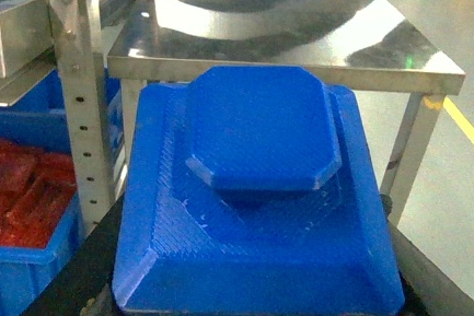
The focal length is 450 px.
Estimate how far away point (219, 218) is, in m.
0.064
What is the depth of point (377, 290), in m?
0.061
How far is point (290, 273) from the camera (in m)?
0.061
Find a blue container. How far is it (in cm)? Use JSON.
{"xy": [258, 255], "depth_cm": 6.1}
